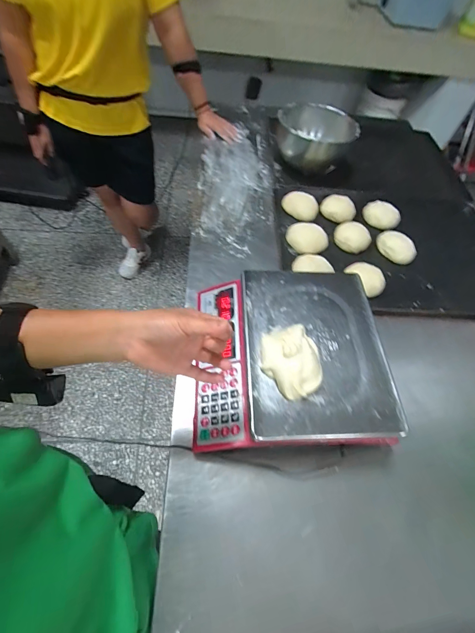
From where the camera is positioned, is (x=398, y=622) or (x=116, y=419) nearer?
(x=398, y=622)

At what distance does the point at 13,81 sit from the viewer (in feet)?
3.29

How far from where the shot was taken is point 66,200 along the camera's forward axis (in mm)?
1787

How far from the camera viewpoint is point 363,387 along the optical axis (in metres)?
0.46

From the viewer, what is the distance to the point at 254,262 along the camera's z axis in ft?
2.36

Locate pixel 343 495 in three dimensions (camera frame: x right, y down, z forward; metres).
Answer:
(0.165, 0.279, 0.473)

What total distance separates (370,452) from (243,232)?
1.815 ft

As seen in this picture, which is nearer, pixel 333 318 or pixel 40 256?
pixel 333 318

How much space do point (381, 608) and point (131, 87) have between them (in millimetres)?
1414

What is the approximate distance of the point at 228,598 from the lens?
395 mm

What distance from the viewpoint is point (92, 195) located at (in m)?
1.65

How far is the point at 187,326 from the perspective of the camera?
0.989 ft

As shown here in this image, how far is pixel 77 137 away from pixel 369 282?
3.565ft

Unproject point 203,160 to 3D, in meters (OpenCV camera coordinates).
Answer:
(-0.101, -0.460, 0.899)

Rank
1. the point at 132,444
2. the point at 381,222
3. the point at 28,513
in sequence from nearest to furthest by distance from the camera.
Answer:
the point at 28,513
the point at 381,222
the point at 132,444

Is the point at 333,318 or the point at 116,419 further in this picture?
the point at 116,419

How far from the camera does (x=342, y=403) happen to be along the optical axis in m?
0.44

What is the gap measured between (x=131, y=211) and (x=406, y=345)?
1126 millimetres

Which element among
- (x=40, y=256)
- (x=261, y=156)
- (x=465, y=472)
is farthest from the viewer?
(x=40, y=256)

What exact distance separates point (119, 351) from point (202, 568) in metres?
0.33

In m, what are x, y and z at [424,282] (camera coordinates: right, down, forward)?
(0.452, -0.081, 0.735)

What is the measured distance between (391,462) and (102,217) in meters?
1.83

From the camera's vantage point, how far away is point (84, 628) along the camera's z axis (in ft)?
0.81
